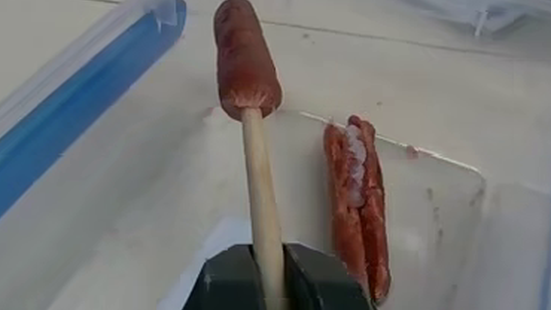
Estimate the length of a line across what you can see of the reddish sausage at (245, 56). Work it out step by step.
Real span ≈ 1.5 cm
Edge pixels: (216, 64), (268, 51)
Span in pixels = √((268 - 216)² + (64 - 51)²) = 54 px
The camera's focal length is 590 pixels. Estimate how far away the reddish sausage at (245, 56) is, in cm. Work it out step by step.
Distance from the camera = focal length · real span / span in pixels = 590 · 1.5 / 54 = 16.4 cm
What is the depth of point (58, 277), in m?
0.188
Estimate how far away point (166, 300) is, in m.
0.190
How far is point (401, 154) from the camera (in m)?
0.227
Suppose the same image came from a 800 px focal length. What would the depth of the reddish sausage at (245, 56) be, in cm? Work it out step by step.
Distance from the camera = focal length · real span / span in pixels = 800 · 1.5 / 54 = 22.2 cm
